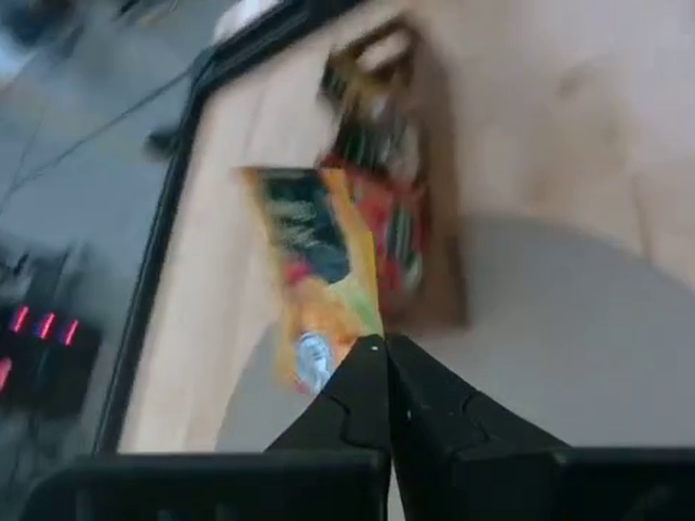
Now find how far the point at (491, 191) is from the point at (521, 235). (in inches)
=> 1.7
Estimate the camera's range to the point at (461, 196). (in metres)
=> 0.348
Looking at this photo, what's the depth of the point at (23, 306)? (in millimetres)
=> 2143
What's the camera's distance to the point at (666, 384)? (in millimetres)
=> 231
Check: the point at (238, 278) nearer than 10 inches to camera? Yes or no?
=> no
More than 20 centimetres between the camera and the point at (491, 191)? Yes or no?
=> yes
